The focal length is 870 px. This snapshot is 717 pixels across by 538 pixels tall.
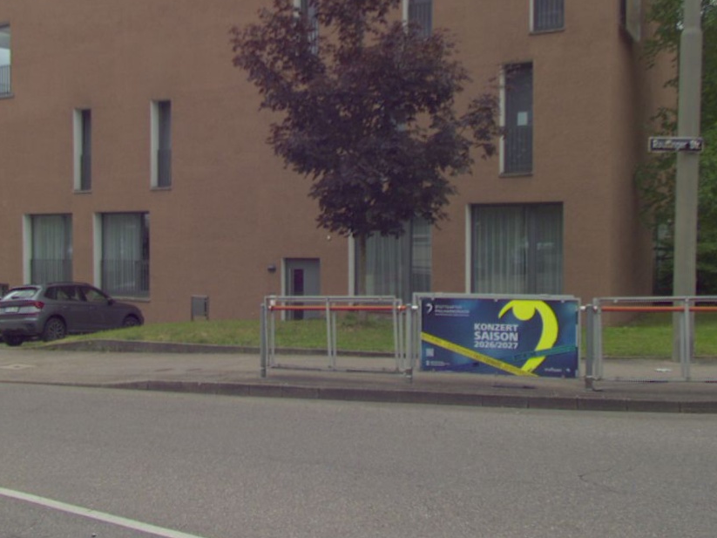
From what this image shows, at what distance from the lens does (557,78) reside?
2055cm

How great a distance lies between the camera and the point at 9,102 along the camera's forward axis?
27633mm

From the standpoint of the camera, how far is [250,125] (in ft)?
78.3

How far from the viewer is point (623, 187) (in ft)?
71.0

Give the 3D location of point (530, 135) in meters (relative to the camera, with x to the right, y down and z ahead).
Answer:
(3.95, -3.07, 21.22)

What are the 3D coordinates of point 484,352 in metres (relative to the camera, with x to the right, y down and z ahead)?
(1.46, 0.97, 10.69)

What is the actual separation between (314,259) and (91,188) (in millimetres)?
8113

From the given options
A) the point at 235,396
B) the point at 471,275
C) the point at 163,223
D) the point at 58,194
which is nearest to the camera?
the point at 235,396

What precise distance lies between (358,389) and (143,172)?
16.6 metres

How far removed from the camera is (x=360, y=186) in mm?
15693

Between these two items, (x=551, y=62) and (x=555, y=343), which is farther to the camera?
(x=551, y=62)

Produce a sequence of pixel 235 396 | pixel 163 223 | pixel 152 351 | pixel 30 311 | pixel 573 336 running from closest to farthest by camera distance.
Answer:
pixel 573 336, pixel 235 396, pixel 152 351, pixel 30 311, pixel 163 223

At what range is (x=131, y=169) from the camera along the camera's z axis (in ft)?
84.0

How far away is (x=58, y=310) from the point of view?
20.5 metres

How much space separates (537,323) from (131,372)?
661cm

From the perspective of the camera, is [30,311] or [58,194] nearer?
[30,311]

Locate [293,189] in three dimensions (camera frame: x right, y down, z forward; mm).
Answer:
(-1804, -2079, 23385)

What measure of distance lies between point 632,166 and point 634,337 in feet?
29.2

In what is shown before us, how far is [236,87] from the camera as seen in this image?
24.1m

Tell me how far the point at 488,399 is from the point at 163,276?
16722mm

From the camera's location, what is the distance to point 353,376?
11879mm

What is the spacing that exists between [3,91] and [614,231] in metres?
20.0

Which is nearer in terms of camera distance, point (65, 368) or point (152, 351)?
point (65, 368)
